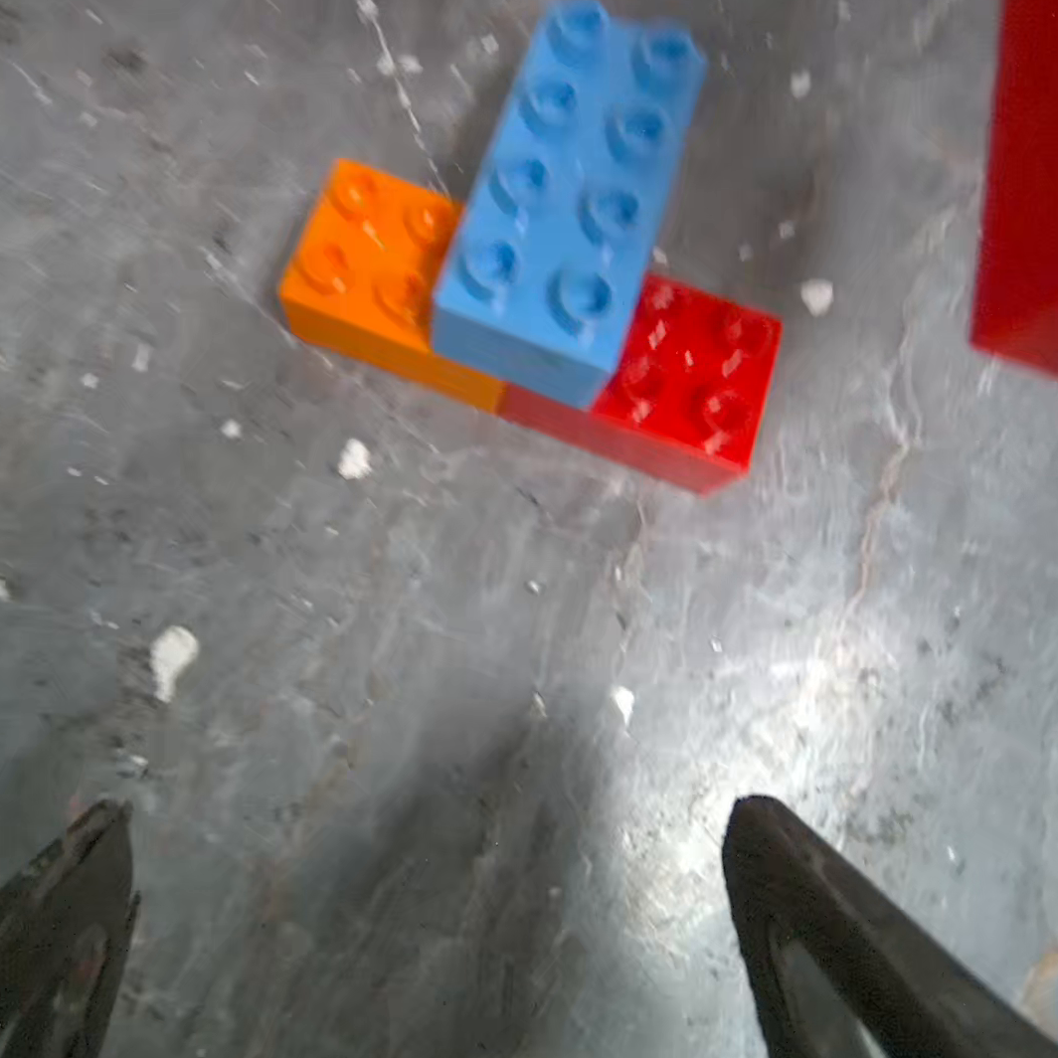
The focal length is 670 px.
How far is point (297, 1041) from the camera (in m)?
0.118
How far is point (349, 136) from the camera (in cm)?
16.4
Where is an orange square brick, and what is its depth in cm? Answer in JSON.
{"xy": [358, 282], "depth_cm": 13.3}
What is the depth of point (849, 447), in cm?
14.7
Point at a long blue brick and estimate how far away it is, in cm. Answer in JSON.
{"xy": [537, 290], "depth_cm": 11.3}
